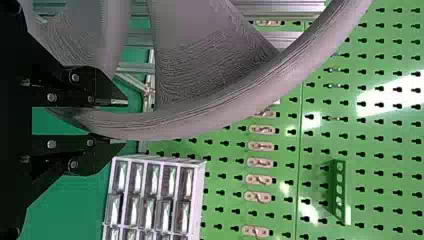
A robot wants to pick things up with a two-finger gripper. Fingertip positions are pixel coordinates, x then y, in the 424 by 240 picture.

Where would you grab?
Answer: [[329, 183], [355, 189]]

